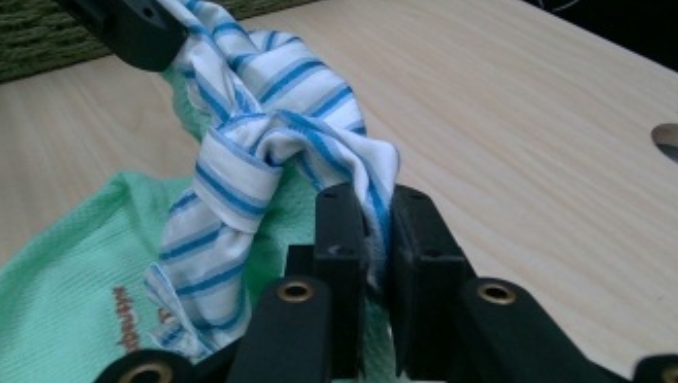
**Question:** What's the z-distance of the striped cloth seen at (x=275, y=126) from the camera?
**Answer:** Close to 9.4 cm.

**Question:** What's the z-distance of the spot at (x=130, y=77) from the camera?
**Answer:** Close to 29.9 cm.

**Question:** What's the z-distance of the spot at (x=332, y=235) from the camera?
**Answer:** Close to 7.9 cm.

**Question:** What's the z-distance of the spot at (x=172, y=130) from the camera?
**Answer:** Close to 26.3 cm.

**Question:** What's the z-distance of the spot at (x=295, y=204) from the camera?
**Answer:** Close to 11.6 cm.

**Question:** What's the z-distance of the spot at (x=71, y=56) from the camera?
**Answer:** Close to 30.1 cm.

